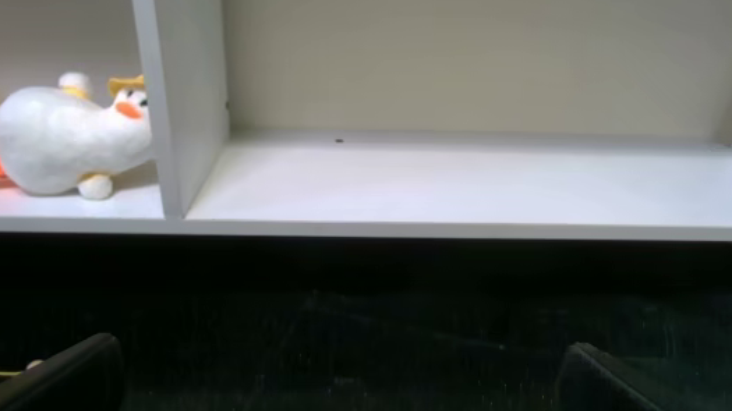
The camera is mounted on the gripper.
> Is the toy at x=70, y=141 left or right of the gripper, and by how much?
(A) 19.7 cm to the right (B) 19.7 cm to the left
B
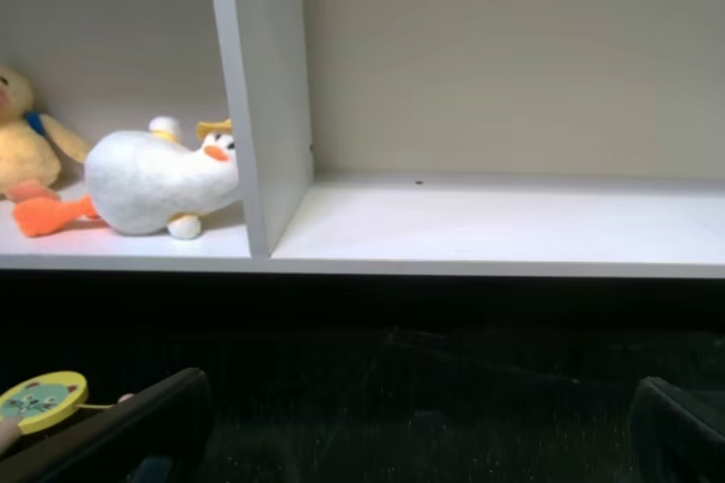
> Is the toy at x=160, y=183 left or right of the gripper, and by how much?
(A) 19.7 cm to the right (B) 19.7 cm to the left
B
